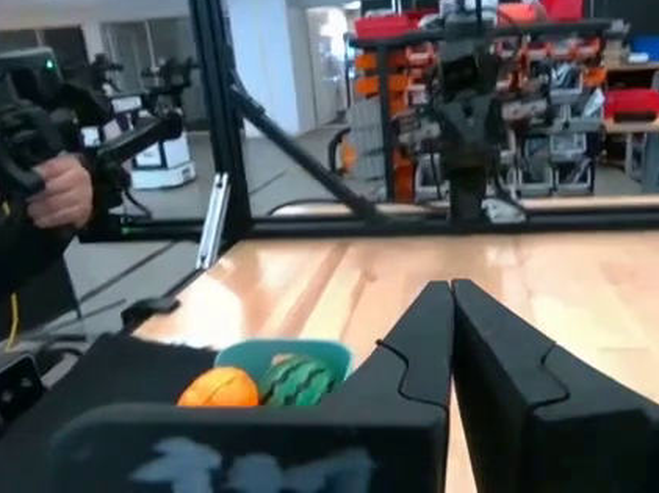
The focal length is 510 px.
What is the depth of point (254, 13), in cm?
478.7
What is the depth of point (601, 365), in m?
0.424
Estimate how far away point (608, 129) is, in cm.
216.9
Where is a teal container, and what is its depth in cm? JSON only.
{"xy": [251, 354], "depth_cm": 38.0}
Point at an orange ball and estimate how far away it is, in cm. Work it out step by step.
Location: (224, 388)
Opposite edges: (188, 386), (255, 386)
Size in pixels = 255 - 188 = 67 px
True size ≈ 4.0 cm
Distance from the camera = focal length × true size / size in pixels = 510 × 4.0 / 67 = 30.4 cm
